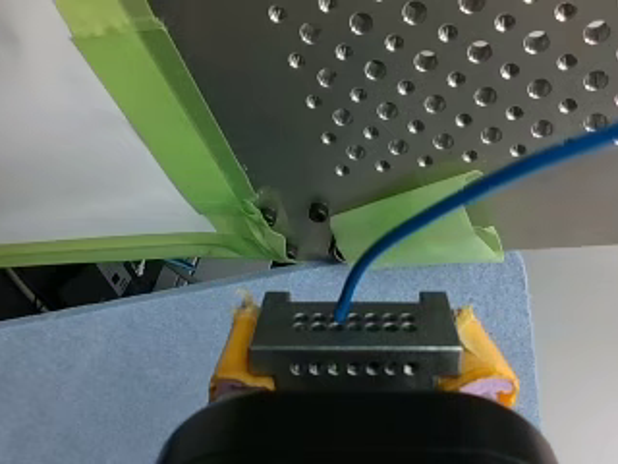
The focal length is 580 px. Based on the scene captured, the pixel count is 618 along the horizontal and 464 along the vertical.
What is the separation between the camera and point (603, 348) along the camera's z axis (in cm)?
66.9

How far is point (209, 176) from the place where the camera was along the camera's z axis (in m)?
0.302

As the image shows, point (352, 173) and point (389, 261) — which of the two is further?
point (389, 261)

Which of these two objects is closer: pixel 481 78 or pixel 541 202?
pixel 481 78

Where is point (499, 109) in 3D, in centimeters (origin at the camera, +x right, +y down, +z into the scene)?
(7.7, -5.0, 23.3)

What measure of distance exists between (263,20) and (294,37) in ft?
0.043

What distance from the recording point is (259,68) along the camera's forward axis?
0.797ft

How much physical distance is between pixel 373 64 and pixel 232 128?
7.6 cm

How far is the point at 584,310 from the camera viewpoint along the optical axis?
66.1 centimetres

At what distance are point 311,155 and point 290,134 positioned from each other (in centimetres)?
1.5

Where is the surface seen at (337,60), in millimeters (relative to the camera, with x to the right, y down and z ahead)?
(11, -68, 232)

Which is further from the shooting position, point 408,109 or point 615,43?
point 408,109

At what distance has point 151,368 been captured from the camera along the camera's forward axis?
1.301 ft

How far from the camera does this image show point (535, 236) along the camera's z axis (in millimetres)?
286

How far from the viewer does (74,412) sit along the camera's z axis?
434mm

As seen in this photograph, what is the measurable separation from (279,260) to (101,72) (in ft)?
0.442

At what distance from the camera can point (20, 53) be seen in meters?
0.265
